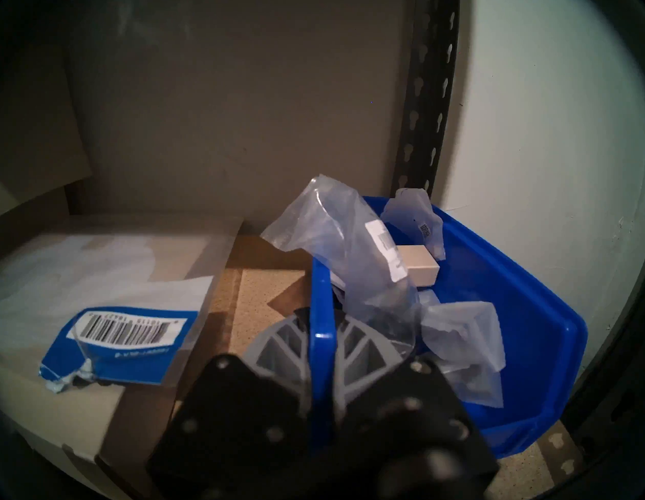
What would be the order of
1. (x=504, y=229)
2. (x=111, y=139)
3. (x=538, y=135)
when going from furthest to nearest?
(x=504, y=229) > (x=538, y=135) > (x=111, y=139)

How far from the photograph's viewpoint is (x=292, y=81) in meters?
0.26

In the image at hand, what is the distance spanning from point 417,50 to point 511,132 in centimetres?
18.0

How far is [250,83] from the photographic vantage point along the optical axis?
10.23 inches

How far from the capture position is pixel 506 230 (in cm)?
37.8

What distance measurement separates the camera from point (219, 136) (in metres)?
0.28

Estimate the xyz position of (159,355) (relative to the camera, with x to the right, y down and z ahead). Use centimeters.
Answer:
(-5.9, 3.8, 8.3)

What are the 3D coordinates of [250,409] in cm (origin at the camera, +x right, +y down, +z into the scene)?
(-1.8, 4.0, 5.9)

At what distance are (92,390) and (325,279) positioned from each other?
106 millimetres

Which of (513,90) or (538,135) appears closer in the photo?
(513,90)

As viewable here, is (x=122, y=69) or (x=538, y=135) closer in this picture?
(x=122, y=69)

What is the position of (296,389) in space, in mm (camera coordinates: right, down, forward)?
(-7, 40, 69)

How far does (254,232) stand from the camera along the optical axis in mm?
340

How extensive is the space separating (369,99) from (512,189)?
25.9 cm

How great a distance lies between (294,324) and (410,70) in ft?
1.00

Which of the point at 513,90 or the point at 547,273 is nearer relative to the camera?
the point at 513,90

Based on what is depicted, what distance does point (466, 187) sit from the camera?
34.0 cm

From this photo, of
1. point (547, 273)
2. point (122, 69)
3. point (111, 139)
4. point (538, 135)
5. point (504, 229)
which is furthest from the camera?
point (547, 273)

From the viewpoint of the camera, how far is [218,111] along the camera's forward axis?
269mm

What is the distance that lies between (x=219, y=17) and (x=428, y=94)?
248 mm

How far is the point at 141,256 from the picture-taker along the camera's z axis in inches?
6.17

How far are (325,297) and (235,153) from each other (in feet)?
0.83

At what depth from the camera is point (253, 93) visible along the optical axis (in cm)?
26.5
